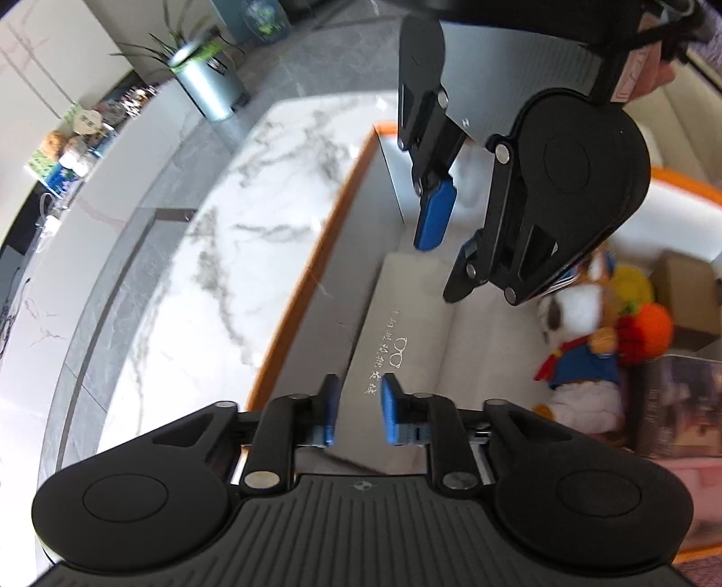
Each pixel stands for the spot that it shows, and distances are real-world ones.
Please estimate how far the point at (95, 261) lies from the point at (108, 171). -> Roughly 0.407 m.
Tell me the distance from the viewpoint to the point at (642, 236). -> Roughly 0.227 m.
Say whether the point at (270, 545) is located less than 0.075 m from the camera that shot this. -> Yes.
